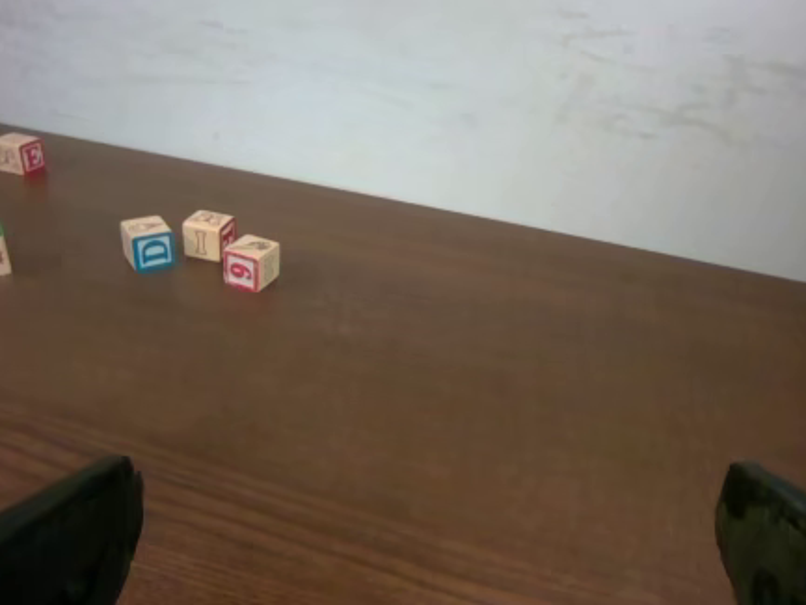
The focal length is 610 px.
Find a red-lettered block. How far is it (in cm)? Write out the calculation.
Pixel: (252, 254)
Opposite edges: (224, 263), (280, 263)
Apparent span = 280 - 224 = 56 px
Physical span ≈ 4.1 cm
Depth = focal length · physical span / apparent span = 610 · 4.1 / 56 = 44.7 cm
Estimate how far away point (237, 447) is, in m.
0.32
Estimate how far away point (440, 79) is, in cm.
58.4
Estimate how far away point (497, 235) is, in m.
0.61
